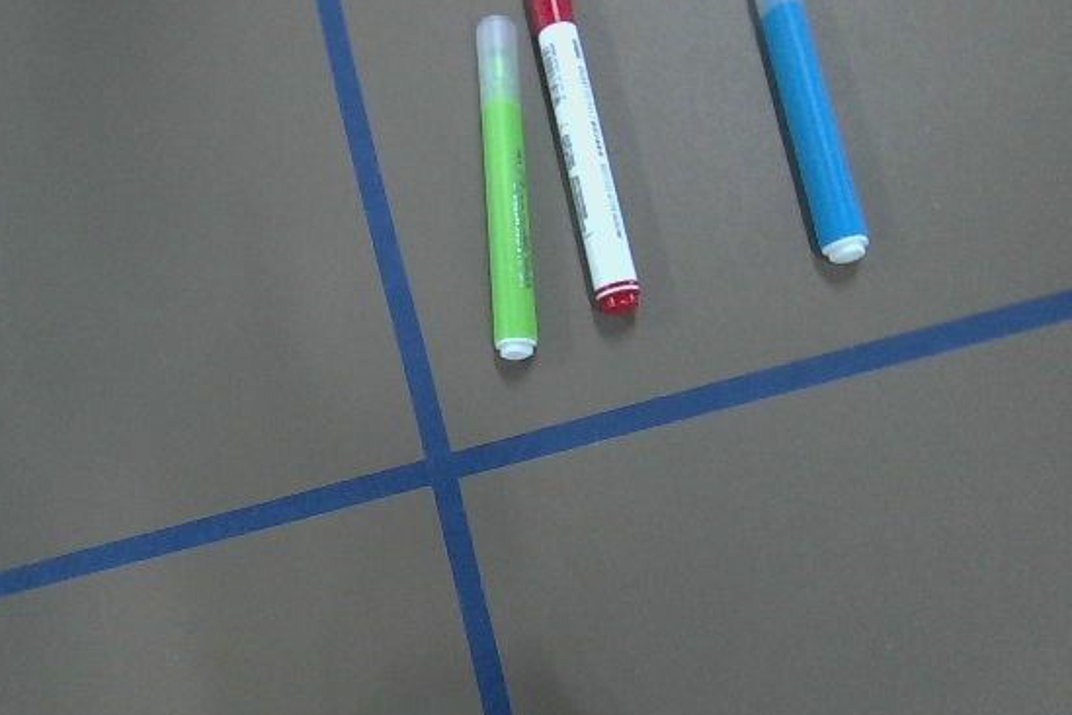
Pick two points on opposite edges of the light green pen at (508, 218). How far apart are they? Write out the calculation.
Physical span ~ 13.6 cm
Edge pixels: (496, 16), (517, 359)
Apparent span = sqrt((517 - 496)**2 + (359 - 16)**2) = 344 px
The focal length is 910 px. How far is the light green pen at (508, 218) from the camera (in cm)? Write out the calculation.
Depth = focal length * physical span / apparent span = 910 * 13.6 / 344 = 36.0 cm
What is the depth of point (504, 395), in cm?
34.0
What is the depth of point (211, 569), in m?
0.353
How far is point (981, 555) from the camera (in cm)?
30.1
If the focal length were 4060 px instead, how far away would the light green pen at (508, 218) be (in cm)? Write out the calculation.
Depth = focal length * physical span / apparent span = 4060 * 13.6 / 344 = 160.5 cm
